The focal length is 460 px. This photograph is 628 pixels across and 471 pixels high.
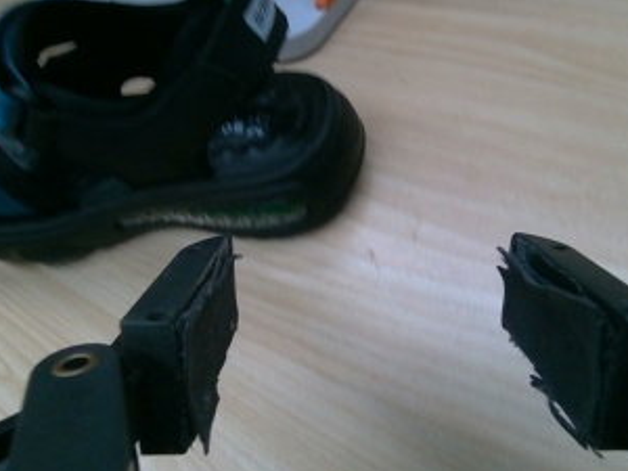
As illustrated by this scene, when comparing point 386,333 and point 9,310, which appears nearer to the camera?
point 386,333

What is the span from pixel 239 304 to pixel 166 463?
57mm

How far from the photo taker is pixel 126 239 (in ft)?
0.664

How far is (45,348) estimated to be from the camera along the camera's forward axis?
7.13 inches

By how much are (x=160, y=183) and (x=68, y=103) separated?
0.043 meters

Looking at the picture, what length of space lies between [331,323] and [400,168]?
2.87 inches

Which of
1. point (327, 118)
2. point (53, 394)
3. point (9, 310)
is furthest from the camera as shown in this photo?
point (9, 310)

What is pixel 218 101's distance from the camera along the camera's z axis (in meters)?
0.141

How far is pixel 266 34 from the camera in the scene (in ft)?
0.460

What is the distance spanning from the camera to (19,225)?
185mm

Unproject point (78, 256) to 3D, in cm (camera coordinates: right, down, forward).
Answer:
(-10.3, 0.9, 20.3)

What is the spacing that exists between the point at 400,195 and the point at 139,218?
0.107m

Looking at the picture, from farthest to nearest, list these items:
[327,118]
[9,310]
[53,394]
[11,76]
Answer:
[9,310] > [327,118] > [11,76] > [53,394]

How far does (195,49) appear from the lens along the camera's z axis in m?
0.132

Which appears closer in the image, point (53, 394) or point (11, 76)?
point (53, 394)

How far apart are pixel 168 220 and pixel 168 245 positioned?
1.2 centimetres

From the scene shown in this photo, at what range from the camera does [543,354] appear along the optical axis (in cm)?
8.3

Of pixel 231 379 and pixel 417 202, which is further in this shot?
pixel 417 202

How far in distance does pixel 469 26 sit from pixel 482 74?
0.128 feet

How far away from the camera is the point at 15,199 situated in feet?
0.578

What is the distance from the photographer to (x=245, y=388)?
0.154 meters

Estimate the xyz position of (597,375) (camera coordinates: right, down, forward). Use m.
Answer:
(0.044, 0.022, 0.069)

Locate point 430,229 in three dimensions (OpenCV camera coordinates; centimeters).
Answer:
(4.4, -0.2, 17.1)
